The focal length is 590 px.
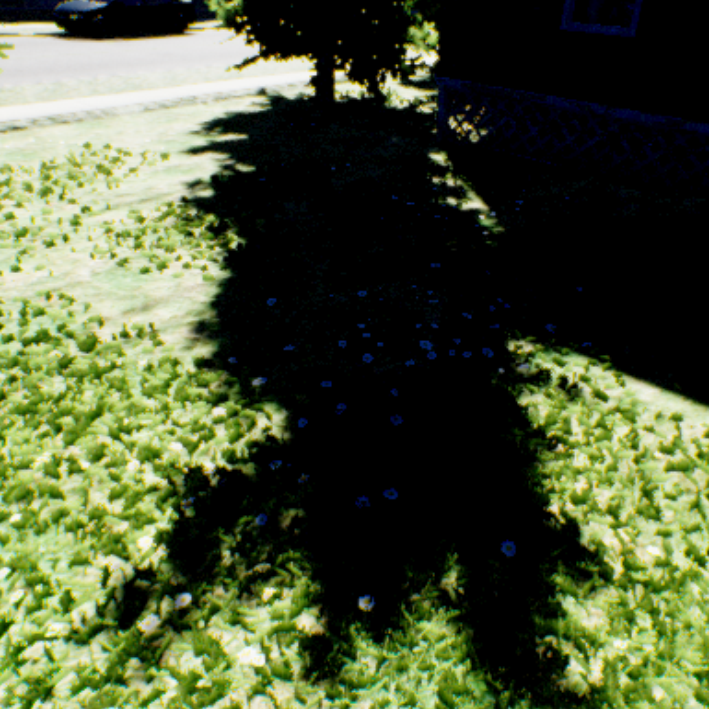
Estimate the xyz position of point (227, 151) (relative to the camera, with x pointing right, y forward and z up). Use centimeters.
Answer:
(-194, 888, 317)

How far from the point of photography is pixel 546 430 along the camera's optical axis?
12.4 ft

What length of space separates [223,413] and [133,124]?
823 cm

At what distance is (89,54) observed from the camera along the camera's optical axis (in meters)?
16.8

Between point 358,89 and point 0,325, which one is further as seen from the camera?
point 358,89

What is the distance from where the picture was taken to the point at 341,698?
2561 mm

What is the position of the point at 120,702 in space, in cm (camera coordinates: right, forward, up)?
(-90, 260, -133)

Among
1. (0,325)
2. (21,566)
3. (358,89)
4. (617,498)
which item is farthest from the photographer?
(358,89)

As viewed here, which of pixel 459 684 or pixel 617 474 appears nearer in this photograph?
pixel 459 684

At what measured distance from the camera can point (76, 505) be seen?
3365mm

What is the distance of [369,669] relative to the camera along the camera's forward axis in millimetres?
2706

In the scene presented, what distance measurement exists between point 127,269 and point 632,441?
14.9 ft

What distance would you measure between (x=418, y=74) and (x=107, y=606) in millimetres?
15578

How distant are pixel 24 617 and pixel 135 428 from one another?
124 centimetres

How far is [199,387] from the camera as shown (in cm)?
421

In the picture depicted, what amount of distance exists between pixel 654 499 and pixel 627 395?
94cm

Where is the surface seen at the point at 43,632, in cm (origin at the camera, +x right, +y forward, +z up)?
(-131, 282, -115)

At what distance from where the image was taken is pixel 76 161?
8343 mm

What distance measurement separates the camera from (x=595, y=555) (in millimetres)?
3091

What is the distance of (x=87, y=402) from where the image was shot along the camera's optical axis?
4071 millimetres

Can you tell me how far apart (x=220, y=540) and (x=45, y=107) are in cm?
1050

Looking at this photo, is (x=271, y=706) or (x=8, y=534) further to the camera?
(x=8, y=534)

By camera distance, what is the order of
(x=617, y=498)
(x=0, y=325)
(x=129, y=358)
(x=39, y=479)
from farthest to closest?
1. (x=0, y=325)
2. (x=129, y=358)
3. (x=39, y=479)
4. (x=617, y=498)
